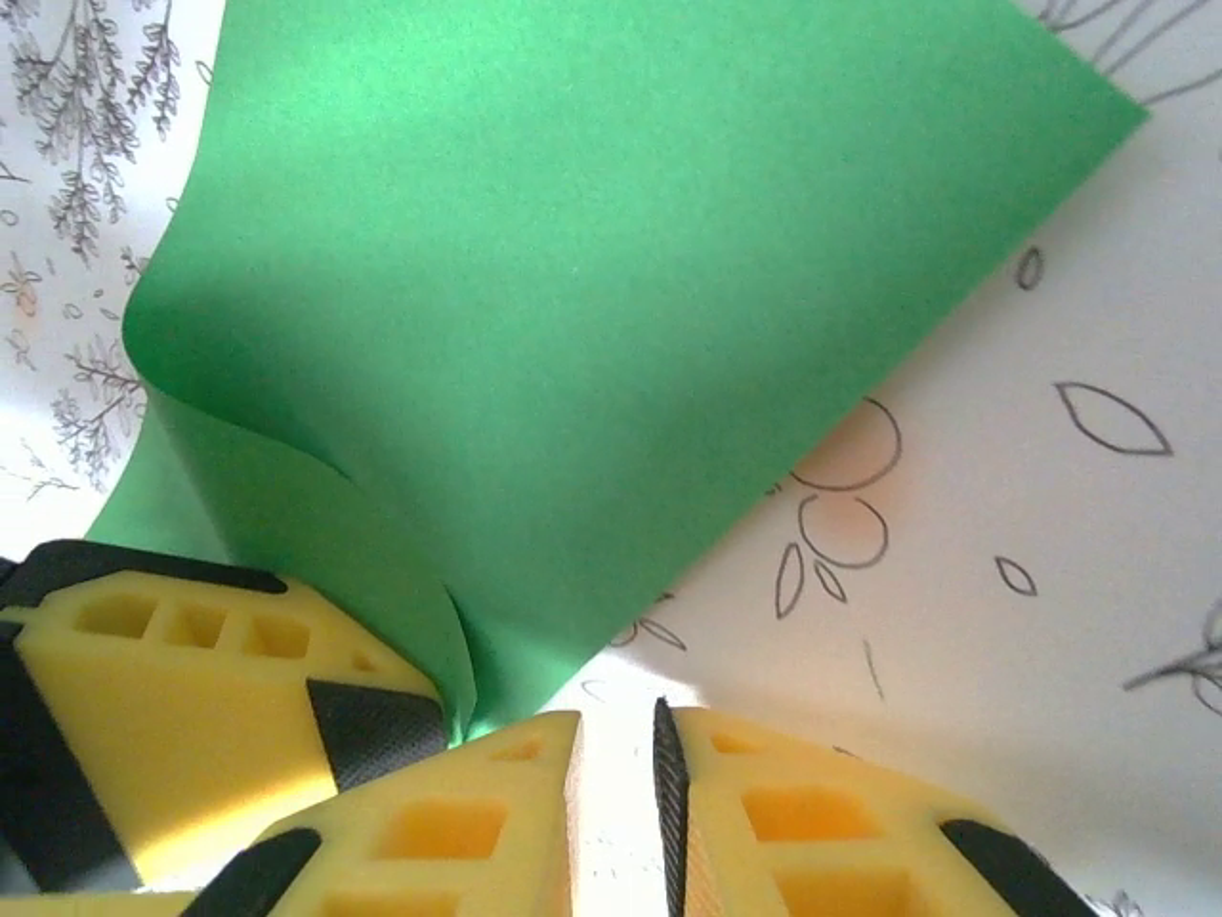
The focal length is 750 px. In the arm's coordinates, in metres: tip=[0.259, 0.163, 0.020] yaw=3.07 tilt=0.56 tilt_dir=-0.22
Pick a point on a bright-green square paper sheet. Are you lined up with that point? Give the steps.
Bright-green square paper sheet: at (520, 281)
Spot straight below the gripper: (668, 692)
Gap right in the picture ≈ -0.019 m
Gap up in the picture ≈ 0.055 m
Picture right, in the arm's axes = (cos(yaw), sin(yaw)) = (cos(3.07), sin(3.07)) = (-0.997, 0.072)
Picture up, in the arm's axes = (-sin(yaw), cos(yaw)) = (-0.072, -0.997)
Move = gap right · picture right + gap up · picture up = -0.019 · (-0.997, 0.072) + 0.055 · (-0.072, -0.997) = (0.015, -0.056) m
New position = tip + move = (0.259, 0.163) + (0.015, -0.056) = (0.274, 0.107) m
Length of the move = √(0.015² + (-0.056)²) = 0.058 m
Lined up (within 0.02 m)? 0.058 ≥ 0.02, so no
